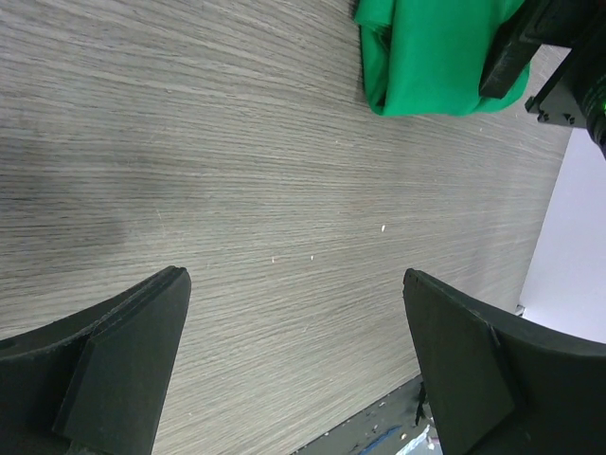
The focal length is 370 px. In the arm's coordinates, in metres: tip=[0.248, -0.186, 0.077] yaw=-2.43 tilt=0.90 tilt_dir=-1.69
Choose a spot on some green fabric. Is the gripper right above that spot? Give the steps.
Green fabric: pixel (426, 47)
Spot straight below the gripper: (212, 235)
Offset right in the picture ~ 0.135 m
Offset up in the picture ~ 0.099 m
Picture right, in the arm's axes = (cos(yaw), sin(yaw)) = (cos(-2.43), sin(-2.43)) = (-0.757, -0.653)
Picture up, in the arm's axes = (-sin(yaw), cos(yaw)) = (0.653, -0.757)
Move = offset right * picture right + offset up * picture up = 0.135 * (-0.757, -0.653) + 0.099 * (0.653, -0.757) = (-0.038, -0.163) m
Goal = tip + move = (0.248, -0.186) + (-0.038, -0.163) = (0.210, -0.349) m
Distance to move = sqrt((-0.038)**2 + (-0.163)**2) = 0.167 m
Lined up (within 0.02 m)? 0.167 >= 0.02, so no
